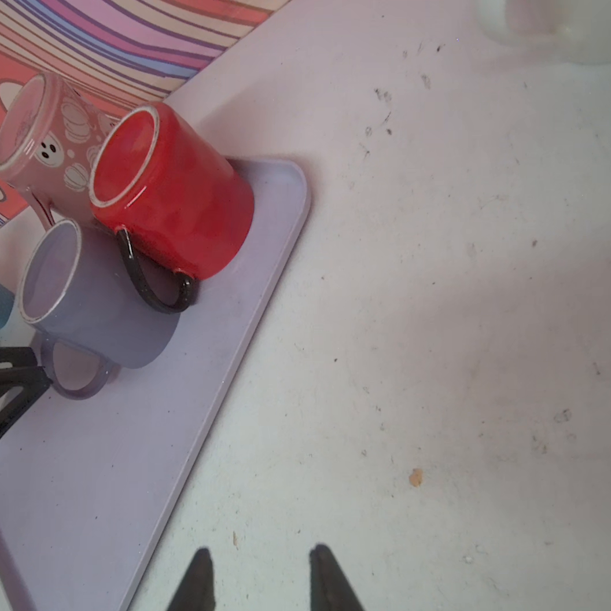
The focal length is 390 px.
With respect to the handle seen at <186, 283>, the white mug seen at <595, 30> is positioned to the right in the frame.
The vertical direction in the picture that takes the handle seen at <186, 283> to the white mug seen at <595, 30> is up.
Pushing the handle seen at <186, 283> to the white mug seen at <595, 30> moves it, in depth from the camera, closer
